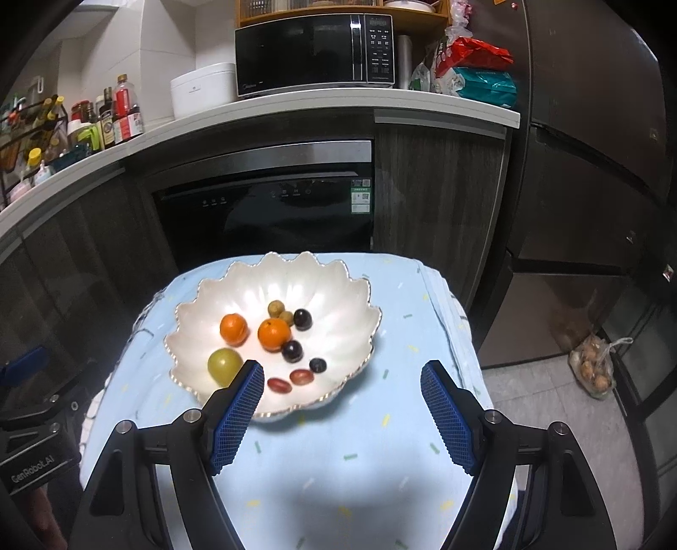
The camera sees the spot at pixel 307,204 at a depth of 574 millimeters.
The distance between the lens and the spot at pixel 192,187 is 528 millimeters.
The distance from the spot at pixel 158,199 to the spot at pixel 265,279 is 448 millimeters.
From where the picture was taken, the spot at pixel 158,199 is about 534 millimeters away.
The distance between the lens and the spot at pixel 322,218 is 597 millimeters.
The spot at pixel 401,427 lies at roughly 255 millimeters from the camera.
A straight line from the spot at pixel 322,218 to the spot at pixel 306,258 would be 219 millimeters long.
